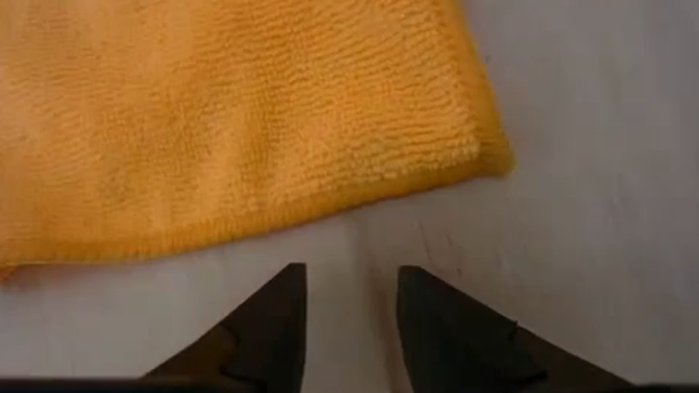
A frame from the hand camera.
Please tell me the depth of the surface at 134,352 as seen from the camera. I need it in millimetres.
Approximately 119 mm.

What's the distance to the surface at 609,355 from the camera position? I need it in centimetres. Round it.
Close to 10 cm.

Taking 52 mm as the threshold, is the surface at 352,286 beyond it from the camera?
yes

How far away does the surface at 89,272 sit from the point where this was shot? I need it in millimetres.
Around 124 mm.

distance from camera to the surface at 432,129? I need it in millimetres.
Somewhere near 106 mm.

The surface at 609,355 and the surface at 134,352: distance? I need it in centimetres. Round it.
Roughly 11 cm.

